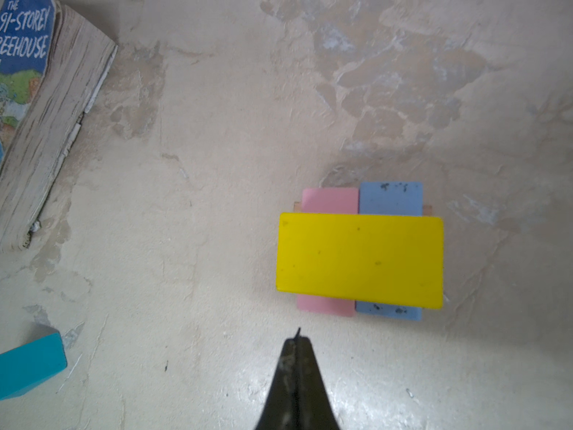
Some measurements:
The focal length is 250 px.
Input: If this photo were printed on thin paper and held up to a light, would the yellow slab located at (364,257) look to the right or left of the light blue block located at (29,364) when seen from the front?
(A) left
(B) right
Output: B
Input: A vertical partition drawn in the image halfway between the yellow slab located at (364,257) and the light blue block located at (29,364) splits the picture in two. Which part holds the light blue block located at (29,364): right or left?
(A) left
(B) right
Output: A
